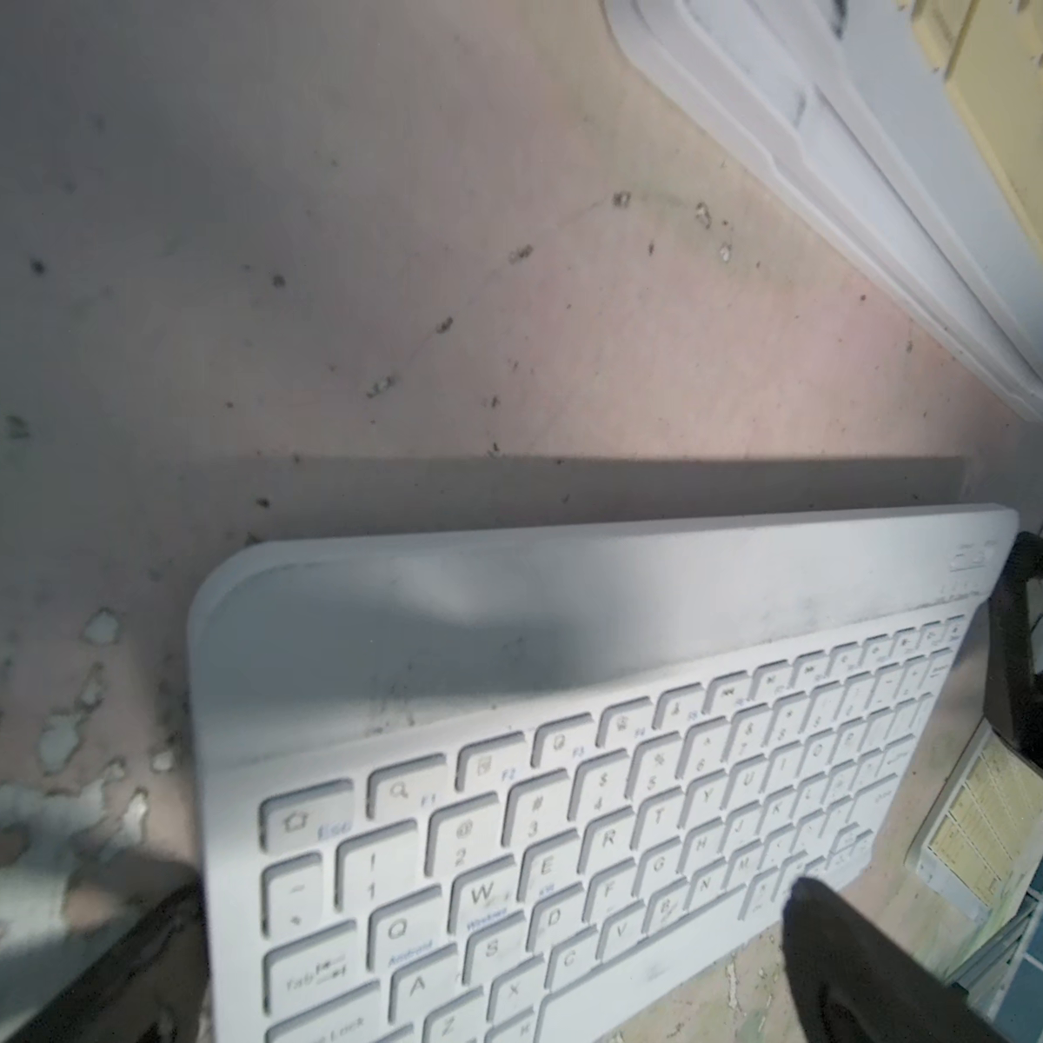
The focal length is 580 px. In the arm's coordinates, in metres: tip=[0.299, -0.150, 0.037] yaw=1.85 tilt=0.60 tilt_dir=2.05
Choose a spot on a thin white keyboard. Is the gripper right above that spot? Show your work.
Thin white keyboard: pixel (477, 874)
Spot straight below the gripper: (441, 810)
Error right in the picture ≈ 0.007 m
Error up in the picture ≈ -0.018 m
Picture right, in the arm's axes = (cos(yaw), sin(yaw)) = (cos(1.85), sin(1.85)) = (-0.276, 0.961)
Picture up, in the arm's axes = (-sin(yaw), cos(yaw)) = (-0.961, -0.276)
Move = error right · picture right + error up · picture up = 0.007 · (-0.276, 0.961) + (-0.018) · (-0.961, -0.276) = (0.015, 0.012) m
New position = tip + move = (0.299, -0.150) + (0.015, 0.012) = (0.314, -0.138) m
Length of the move = √(0.015² + 0.012²) = 0.019 m
Lined up (within 0.02 m)? 0.019 < 0.02, so yes
